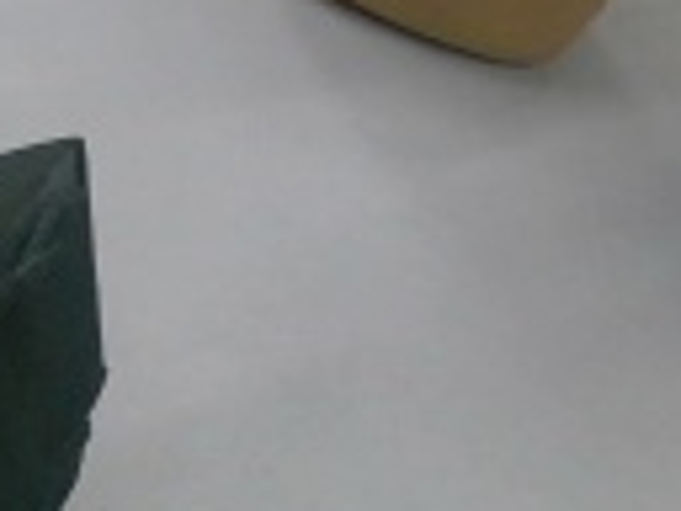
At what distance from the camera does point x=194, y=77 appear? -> 22.2 centimetres
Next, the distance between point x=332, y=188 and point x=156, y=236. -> 3.8 centimetres
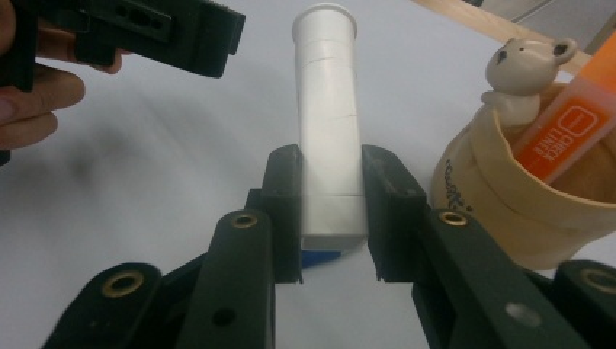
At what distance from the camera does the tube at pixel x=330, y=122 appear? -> 8.9 centimetres
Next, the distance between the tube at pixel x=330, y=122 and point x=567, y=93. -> 12.9 centimetres
